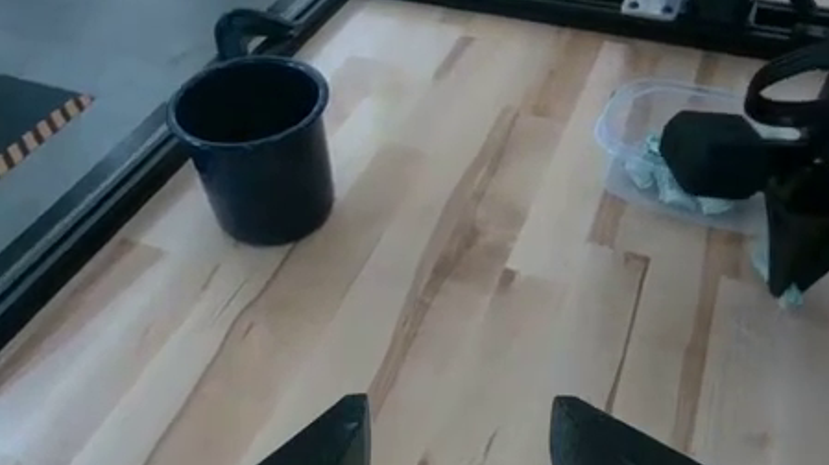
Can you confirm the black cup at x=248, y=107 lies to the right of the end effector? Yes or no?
No.
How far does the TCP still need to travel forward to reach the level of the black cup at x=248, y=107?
352 mm.
